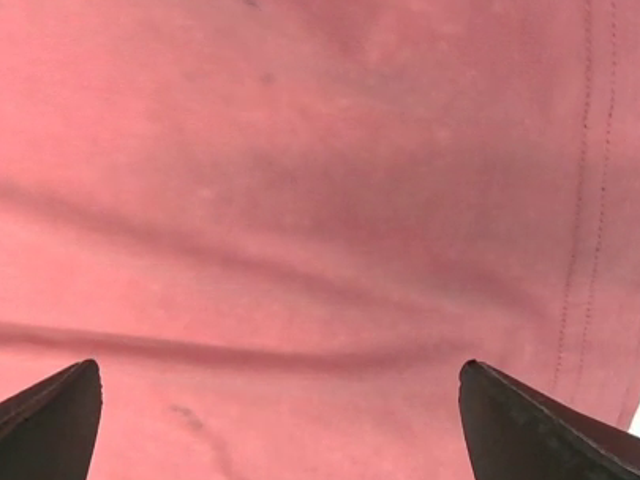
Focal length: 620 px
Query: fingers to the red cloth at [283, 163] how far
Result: about 0.070 m
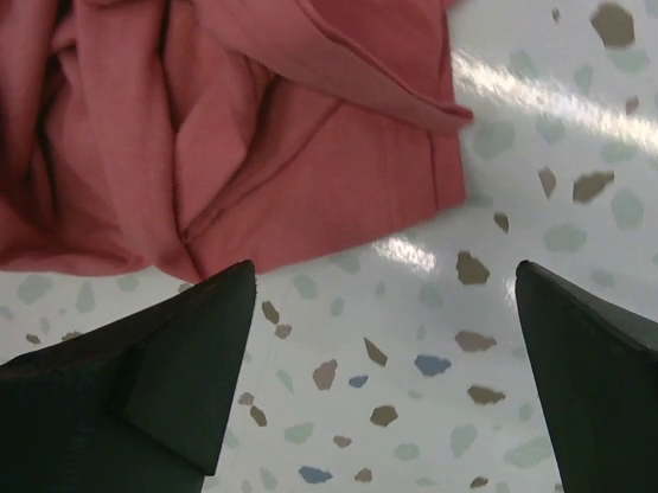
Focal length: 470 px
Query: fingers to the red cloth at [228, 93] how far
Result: about 0.115 m
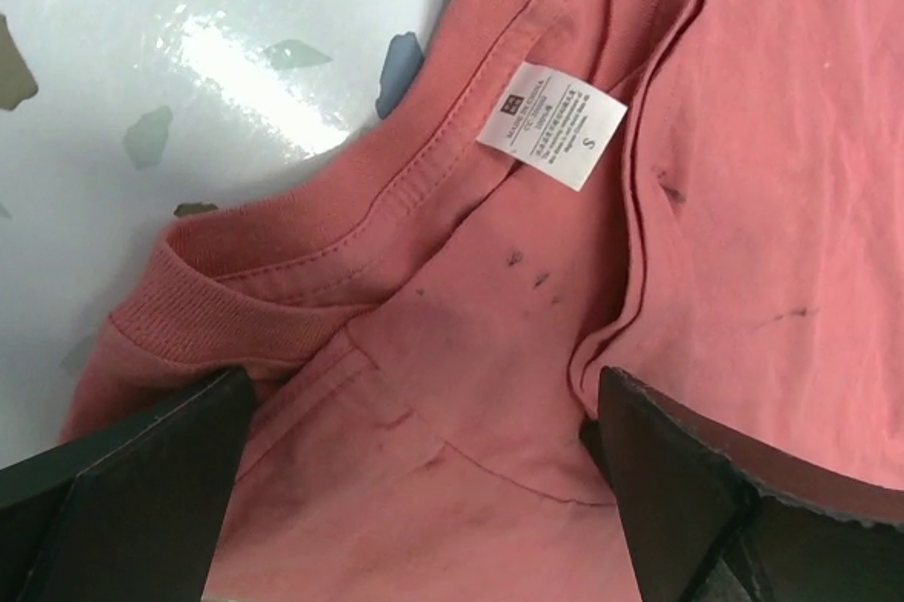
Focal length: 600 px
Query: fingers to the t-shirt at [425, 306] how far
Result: about 0.029 m
